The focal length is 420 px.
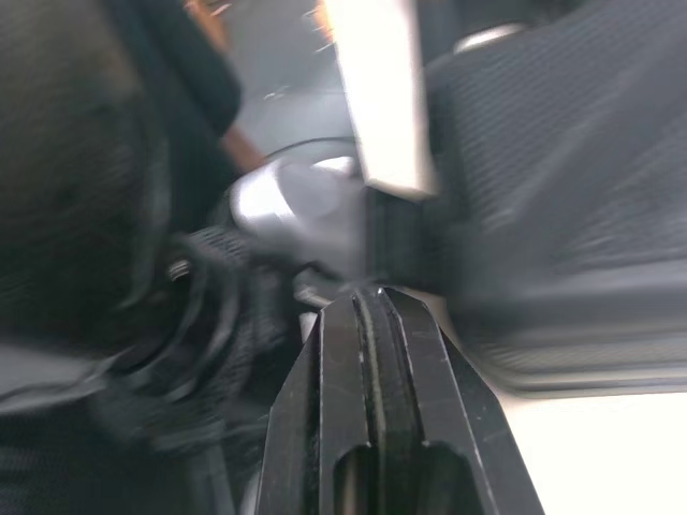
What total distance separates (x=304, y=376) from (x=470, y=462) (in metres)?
0.027

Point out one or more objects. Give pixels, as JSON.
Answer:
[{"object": "latch", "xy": [393, 231]}]

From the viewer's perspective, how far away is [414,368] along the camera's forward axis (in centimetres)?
6.5

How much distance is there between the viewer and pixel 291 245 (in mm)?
333

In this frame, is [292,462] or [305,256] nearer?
[292,462]

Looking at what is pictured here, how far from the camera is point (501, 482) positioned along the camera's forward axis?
53mm

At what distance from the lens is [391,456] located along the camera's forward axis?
0.058m

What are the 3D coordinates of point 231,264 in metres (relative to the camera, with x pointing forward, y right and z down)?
(0.226, -0.060, 0.002)

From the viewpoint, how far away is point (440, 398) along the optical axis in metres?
0.062

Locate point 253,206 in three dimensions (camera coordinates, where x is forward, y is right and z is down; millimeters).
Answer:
(333, -71, -43)

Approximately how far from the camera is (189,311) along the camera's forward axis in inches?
7.58

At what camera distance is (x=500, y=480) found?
0.054 metres

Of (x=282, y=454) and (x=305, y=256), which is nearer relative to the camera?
(x=282, y=454)

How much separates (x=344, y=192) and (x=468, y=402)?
0.322 m

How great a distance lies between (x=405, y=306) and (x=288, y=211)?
258mm

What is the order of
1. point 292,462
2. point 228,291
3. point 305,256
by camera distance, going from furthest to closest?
point 305,256, point 228,291, point 292,462

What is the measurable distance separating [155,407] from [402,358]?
183 mm

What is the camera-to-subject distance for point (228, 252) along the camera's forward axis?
0.233m
